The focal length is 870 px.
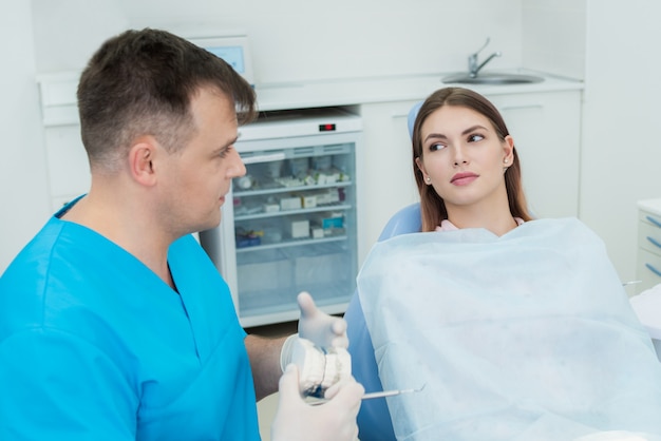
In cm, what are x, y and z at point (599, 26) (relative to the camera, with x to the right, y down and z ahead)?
(113, -81, 363)

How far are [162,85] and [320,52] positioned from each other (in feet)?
9.04

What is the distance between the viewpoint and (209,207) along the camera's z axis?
140cm

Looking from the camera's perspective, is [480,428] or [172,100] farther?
[480,428]

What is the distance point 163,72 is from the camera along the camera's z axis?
1304 millimetres

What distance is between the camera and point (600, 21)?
362cm

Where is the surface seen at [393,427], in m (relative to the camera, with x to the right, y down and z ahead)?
(0.13, 0.43, 1.81)

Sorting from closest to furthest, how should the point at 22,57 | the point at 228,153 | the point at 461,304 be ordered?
the point at 228,153 → the point at 461,304 → the point at 22,57

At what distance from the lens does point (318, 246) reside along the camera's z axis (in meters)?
3.80

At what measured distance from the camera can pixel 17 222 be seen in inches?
132

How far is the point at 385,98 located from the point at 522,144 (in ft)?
2.18

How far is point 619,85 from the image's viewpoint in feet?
11.7

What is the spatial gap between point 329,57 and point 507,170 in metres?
1.96

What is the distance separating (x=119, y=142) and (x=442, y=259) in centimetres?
85

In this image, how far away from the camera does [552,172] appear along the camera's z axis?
150 inches

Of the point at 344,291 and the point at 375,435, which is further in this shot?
the point at 344,291

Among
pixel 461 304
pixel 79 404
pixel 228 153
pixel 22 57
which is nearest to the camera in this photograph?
pixel 79 404

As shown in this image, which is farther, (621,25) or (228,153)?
(621,25)

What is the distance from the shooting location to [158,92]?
130 cm

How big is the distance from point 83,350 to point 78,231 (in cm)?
22

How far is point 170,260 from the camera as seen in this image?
1539 mm

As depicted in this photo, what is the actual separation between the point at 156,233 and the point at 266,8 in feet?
8.59

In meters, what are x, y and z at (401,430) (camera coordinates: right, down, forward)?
(0.14, 0.41, 1.69)
